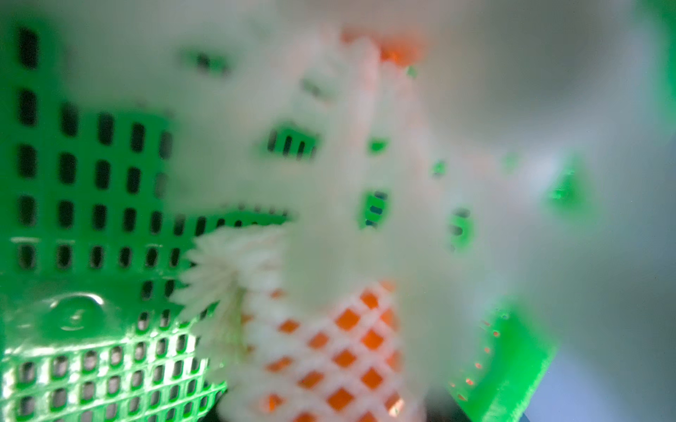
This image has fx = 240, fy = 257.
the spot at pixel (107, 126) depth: 6.4 cm
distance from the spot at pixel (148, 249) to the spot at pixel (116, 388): 5.2 cm
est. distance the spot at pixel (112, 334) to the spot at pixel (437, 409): 10.6 cm
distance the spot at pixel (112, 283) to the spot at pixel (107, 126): 4.5 cm
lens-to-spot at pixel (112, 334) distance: 8.0 cm
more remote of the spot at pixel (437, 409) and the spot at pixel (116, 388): the spot at pixel (116, 388)
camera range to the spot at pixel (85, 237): 6.8 cm
